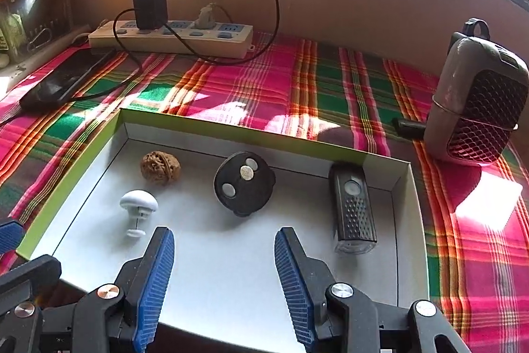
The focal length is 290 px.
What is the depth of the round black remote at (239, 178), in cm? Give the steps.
Physical span ≈ 4.1 cm
Opposite edges: (223, 162), (265, 204)
Apparent span = √((265 - 223)² + (204 - 162)²) = 59 px
Depth = focal length · physical span / apparent span = 290 · 4.1 / 59 = 20.2 cm
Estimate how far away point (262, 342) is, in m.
0.140
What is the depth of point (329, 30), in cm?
41.6
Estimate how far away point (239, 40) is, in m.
0.359
